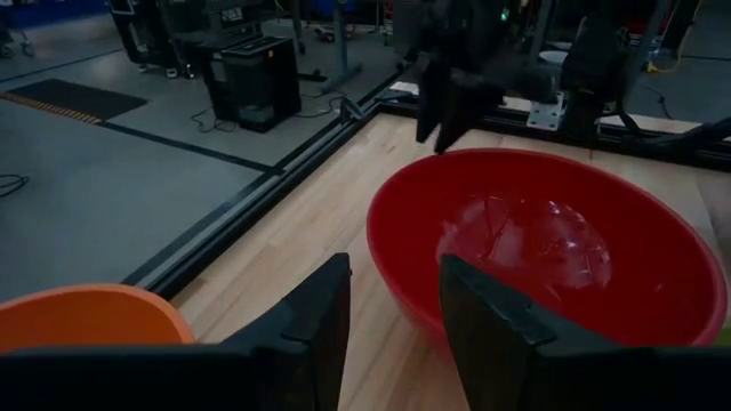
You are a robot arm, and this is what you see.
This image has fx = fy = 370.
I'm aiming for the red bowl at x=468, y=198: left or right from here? Easy: right.
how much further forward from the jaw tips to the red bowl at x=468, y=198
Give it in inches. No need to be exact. 11 inches forward.
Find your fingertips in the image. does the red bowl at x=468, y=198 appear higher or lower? The red bowl at x=468, y=198 is higher in the image.
